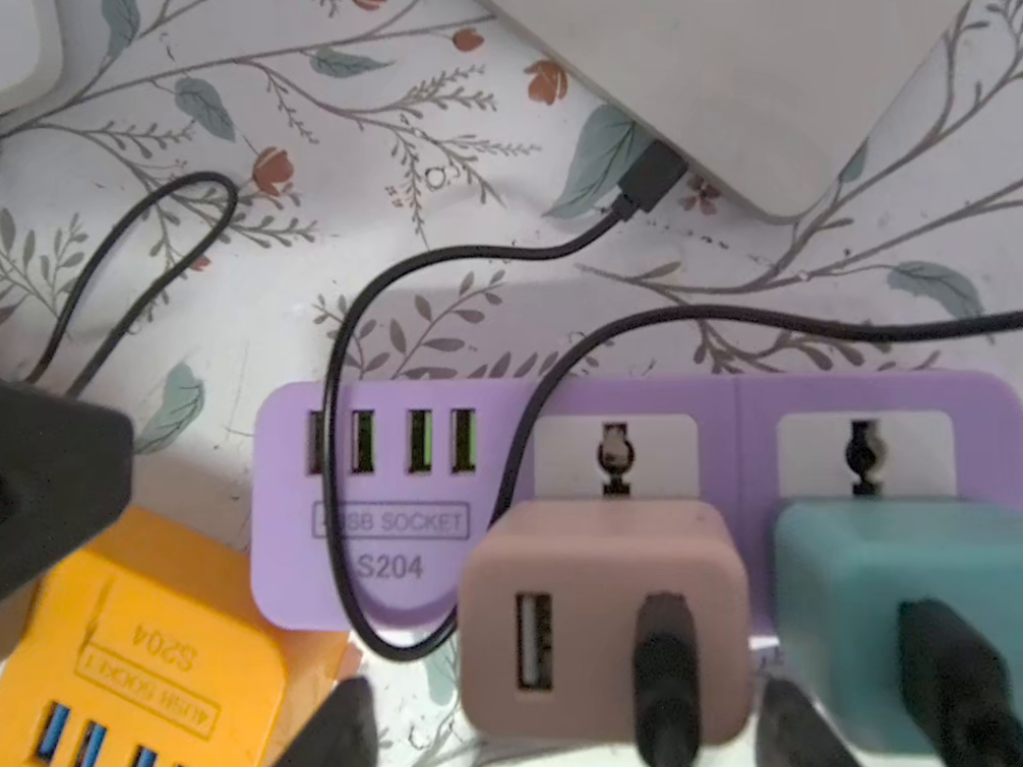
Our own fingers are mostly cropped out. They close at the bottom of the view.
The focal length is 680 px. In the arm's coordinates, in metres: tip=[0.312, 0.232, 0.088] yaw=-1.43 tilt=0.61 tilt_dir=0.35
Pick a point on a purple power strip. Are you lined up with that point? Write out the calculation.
Purple power strip: at (415, 518)
Spot straight below the gripper: (574, 710)
Gap right in the image: about -0.040 m
Gap up in the image: about 0.020 m
Image right, in the arm's axes = (cos(yaw), sin(yaw)) = (cos(-1.43), sin(-1.43)) = (0.140, -0.990)
Image up, in the arm's axes = (-sin(yaw), cos(yaw)) = (0.990, 0.140)
Move = gap right * image right + gap up * image up = -0.040 * (0.140, -0.990) + 0.020 * (0.990, 0.140) = (0.014, 0.042) m
Target = tip + move = (0.312, 0.232) + (0.014, 0.042) = (0.326, 0.274) m
Length of the move = sqrt(0.014^2 + 0.042^2) = 0.044 m
Lined up (within 0.02 m)? 0.044 >= 0.02, so no
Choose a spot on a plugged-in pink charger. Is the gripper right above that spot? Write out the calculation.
Plugged-in pink charger: at (570, 561)
Spot straight below the gripper: (574, 710)
Gap right in the image: about -0.001 m
Gap up in the image: about 0.019 m
Image right, in the arm's axes = (cos(yaw), sin(yaw)) = (cos(-1.43), sin(-1.43)) = (0.140, -0.990)
Image up, in the arm's axes = (-sin(yaw), cos(yaw)) = (0.990, 0.140)
Move = gap right * image right + gap up * image up = -0.001 * (0.140, -0.990) + 0.019 * (0.990, 0.140) = (0.019, 0.004) m
Target = tip + move = (0.312, 0.232) + (0.019, 0.004) = (0.331, 0.236) m
Length of the move = sqrt(0.019^2 + 0.004^2) = 0.019 m
Lined up (within 0.02 m)? 0.019 < 0.02, so yes
